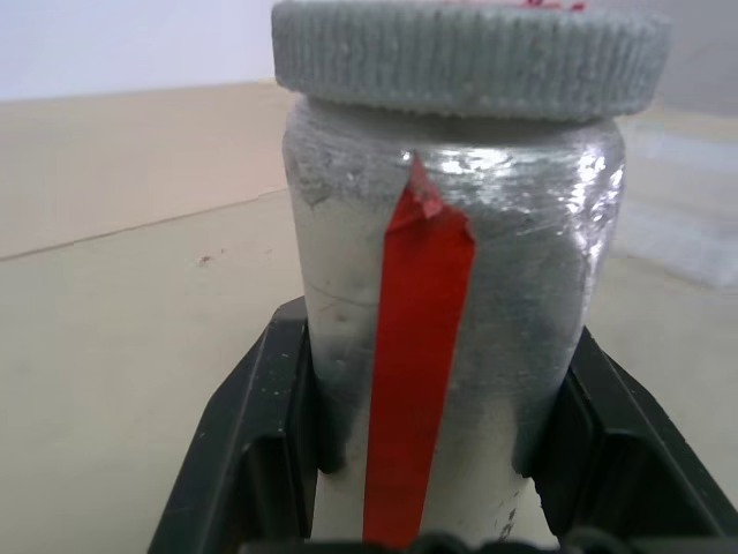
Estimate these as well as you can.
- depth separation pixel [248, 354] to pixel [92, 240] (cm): 16.4
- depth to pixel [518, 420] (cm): 6.4
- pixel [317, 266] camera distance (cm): 6.0
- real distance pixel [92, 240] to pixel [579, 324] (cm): 24.5
